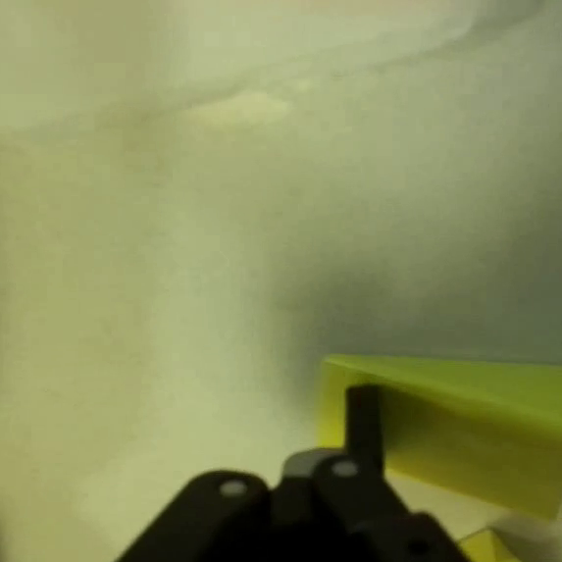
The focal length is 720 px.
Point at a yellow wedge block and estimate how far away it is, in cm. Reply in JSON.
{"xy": [483, 418], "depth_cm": 15.9}
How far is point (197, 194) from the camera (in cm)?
14.9
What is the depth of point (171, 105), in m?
0.139
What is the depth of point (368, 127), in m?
0.141
